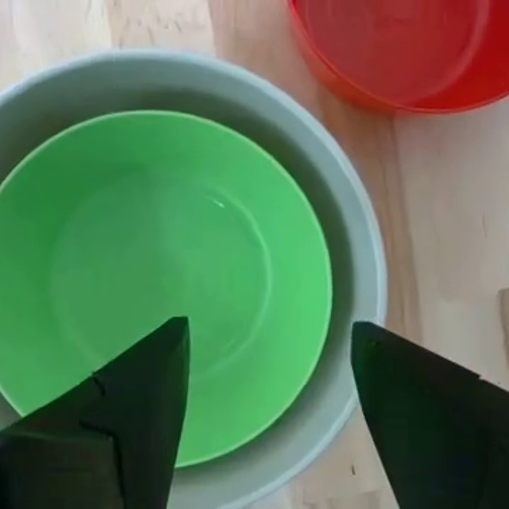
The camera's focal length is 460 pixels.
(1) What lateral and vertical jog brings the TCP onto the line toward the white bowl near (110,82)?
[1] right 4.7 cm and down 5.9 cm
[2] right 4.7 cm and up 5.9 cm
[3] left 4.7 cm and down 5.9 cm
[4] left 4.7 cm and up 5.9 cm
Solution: [4] left 4.7 cm and up 5.9 cm
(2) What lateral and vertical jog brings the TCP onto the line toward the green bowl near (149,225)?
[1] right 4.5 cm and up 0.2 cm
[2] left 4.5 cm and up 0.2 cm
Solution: [2] left 4.5 cm and up 0.2 cm
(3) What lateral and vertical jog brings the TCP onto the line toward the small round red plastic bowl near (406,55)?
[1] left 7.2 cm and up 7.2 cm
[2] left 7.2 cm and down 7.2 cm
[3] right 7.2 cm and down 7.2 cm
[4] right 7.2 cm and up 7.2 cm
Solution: [4] right 7.2 cm and up 7.2 cm
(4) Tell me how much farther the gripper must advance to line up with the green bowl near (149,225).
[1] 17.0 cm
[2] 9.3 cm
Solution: [2] 9.3 cm
